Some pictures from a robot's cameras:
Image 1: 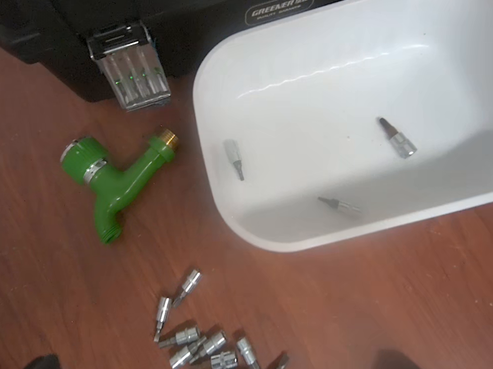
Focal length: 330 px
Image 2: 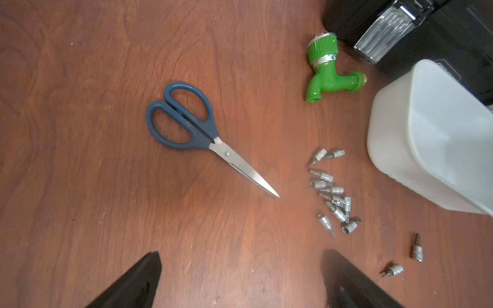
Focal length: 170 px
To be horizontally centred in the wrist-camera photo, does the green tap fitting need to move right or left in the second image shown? Left.
